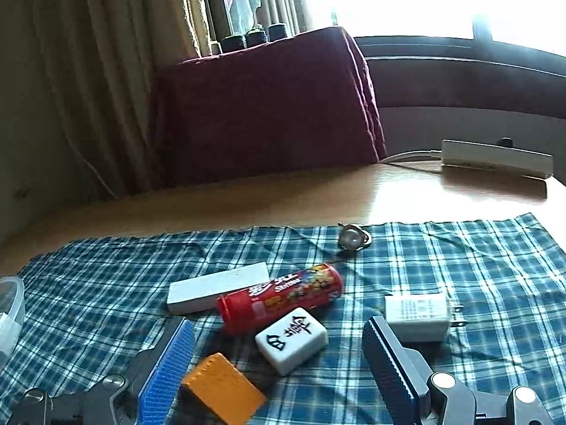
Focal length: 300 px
Suppose a robot must pull the power strip, not push it, so it ends up further off-centre in the image. Which side of the power strip should the gripper hold, left or right?

right

Suppose the white block near (296, 337) gets towed away from the power strip. Which side of the white block near (296, 337) is at the back, right or left?

right

With y measured upward from the image's bottom edge, which of the orange block near (215, 381) or the power strip comes first when sorting by y ascending?

the orange block

